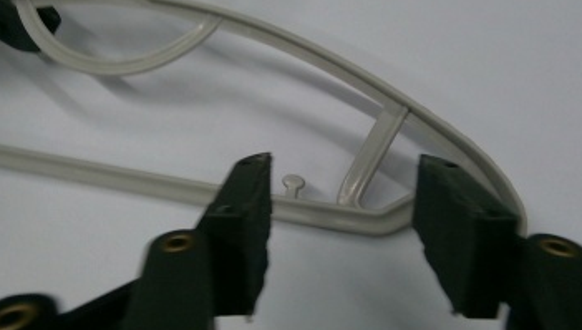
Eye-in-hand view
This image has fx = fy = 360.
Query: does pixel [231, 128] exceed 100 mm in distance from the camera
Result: yep
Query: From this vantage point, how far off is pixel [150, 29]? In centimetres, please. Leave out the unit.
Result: 24.1
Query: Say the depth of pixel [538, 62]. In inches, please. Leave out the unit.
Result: 7.4
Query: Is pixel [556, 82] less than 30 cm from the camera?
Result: yep
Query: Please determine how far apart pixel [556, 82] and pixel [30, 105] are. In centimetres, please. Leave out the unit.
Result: 29.3
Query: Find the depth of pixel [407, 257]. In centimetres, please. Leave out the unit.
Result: 14.3
